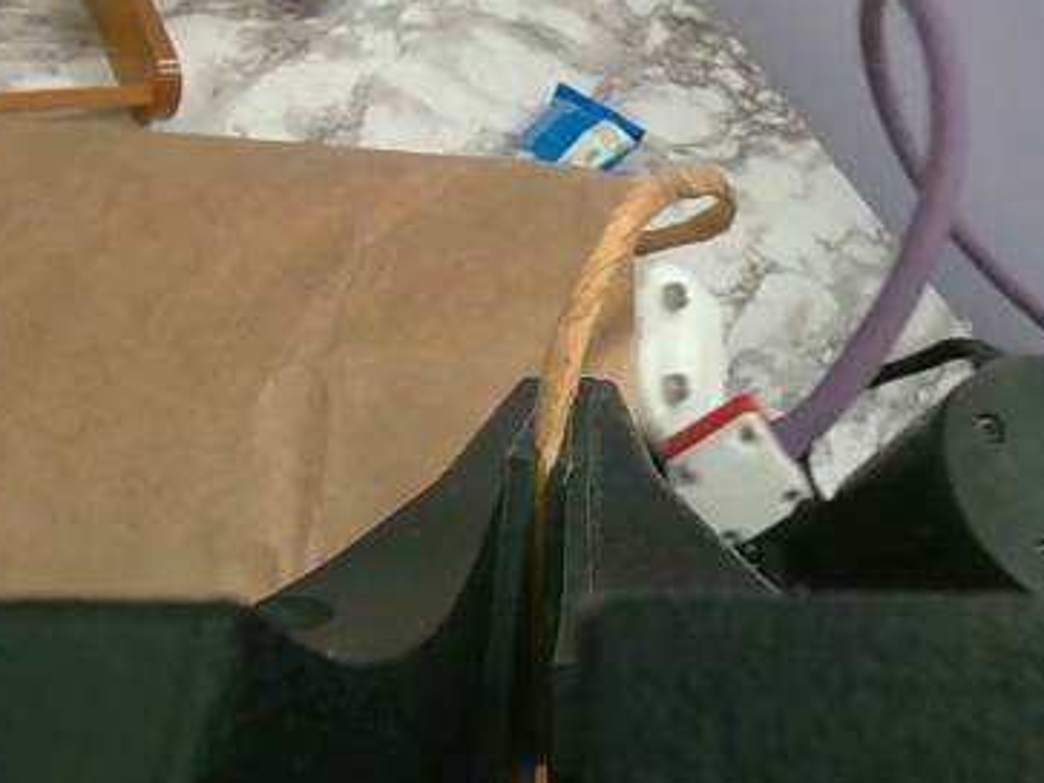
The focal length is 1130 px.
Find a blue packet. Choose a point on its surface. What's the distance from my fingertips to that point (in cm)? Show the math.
Where the fingertips would meet: pixel (559, 403), depth ≈ 14.9 cm
Blue packet: pixel (582, 130), depth ≈ 68.1 cm
Ahead = object depth - fingertip depth = 68.1 - 14.9 = 53.2 cm
Right of the fingertips ≈ -1.2 cm
Down from the fingertips ≈ -9.8 cm
Straight-line distance = √(ahead² + right² + down²) = √(53.2² + (-1.2)² + (-9.8)²) = 54.1 cm
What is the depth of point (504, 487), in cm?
10.2
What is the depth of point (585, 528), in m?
0.092
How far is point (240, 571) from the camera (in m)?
0.186
